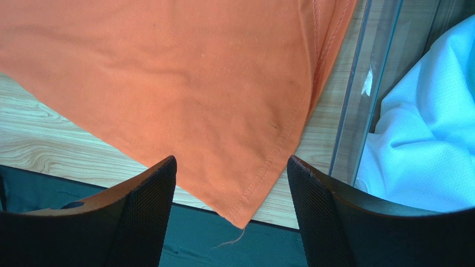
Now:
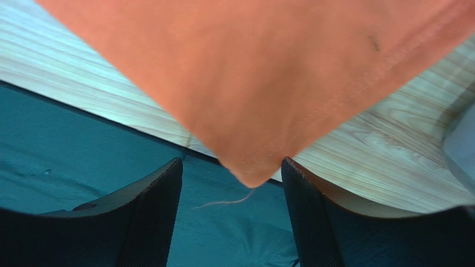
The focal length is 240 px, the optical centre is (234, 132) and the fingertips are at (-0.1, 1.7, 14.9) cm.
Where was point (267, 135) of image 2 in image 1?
[239, 191]
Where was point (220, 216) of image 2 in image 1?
[237, 255]
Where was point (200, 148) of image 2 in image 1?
[206, 207]
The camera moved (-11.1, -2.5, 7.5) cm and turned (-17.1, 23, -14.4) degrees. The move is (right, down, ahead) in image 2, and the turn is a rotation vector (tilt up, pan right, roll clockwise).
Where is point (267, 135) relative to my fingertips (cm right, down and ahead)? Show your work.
Match in image 1: (239, 191)
Lens distortion: small
Corrected for the turn = (239, 191) rotated by (17.1, -23, 14.4) degrees = (133, 106)
Disparity in x = 133 - 267 = -134 px
Pixels from centre = 133 - 234 = -101 px
Depth = (focal length × move right - pixels from centre × move ahead) / disparity = (240 × (-11.1) - (-101) × 7.5) / (-134) = (-2664 - (-757.5)) / (-134) = -1906.5 / (-134) = 14.2 cm
Right of the camera = (x - centre x) × depth / focal length = (267 - 234) × 14.2 / 240 = 2.0 cm
Down from the camera = (y - centre y) × depth / focal length = (135 - 132) × 14.2 / 240 = 0.2 cm
From the fingertips = (right, down, depth) - fingertips = (2.0, 0.2, 14.2) - (-0.1, 1.7, 14.9) = (2.1, -1.5, -0.7) cm
Would closing now pinch that exact spot? maybe
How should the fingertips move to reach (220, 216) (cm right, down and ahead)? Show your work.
Match in image 1: (237, 255)
Lens distortion: small
Corrected for the turn = (237, 255) rotated by (17.1, -23, 14.4) degrees = (118, 167)
Disparity in x = 118 - 220 = -102 px
Pixels from centre = 118 - 234 = -116 px
Depth = (focal length × move right - pixels from centre × move ahead) / disparity = (240 × (-11.1) - (-116) × 7.5) / (-102) = (-2664 - (-870)) / (-102) = -1794 / (-102) = 17.6 cm
Right of the camera = (x - centre x) × depth / focal length = (220 - 234) × 17.6 / 240 = -1.0 cm
Down from the camera = (y - centre y) × depth / focal length = (216 - 132) × 17.6 / 240 = 6.2 cm
From the fingertips = (right, down, depth) - fingertips = (-1.0, 6.2, 17.6) - (-0.1, 1.7, 14.9) = (-0.9, 4.5, 2.7) cm
Would closing now pinch that exact spot? no
